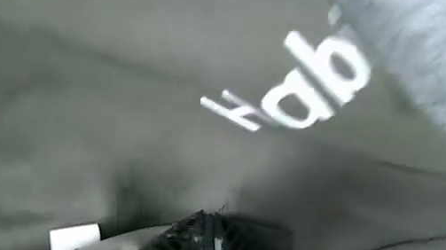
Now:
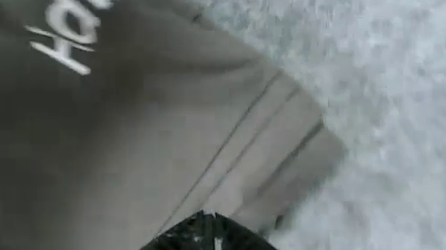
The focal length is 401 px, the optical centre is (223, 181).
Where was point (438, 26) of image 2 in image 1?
out of view
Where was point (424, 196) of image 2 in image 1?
out of view
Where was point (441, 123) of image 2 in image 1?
out of view
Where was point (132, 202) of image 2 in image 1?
hidden
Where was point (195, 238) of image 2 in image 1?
on the gripper
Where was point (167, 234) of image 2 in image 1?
on the gripper
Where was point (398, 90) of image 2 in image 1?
out of view
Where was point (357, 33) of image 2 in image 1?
out of view
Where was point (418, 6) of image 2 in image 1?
out of view
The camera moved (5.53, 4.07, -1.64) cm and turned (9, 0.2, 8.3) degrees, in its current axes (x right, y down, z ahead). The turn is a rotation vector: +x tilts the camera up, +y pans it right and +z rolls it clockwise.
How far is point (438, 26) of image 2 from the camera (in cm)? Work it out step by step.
Same point in image 1: out of view, so can't triangulate
Depth by eye ≈ 13.8 cm
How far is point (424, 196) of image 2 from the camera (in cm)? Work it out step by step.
Same point in image 1: out of view, so can't triangulate
Depth by eye ≈ 16.6 cm
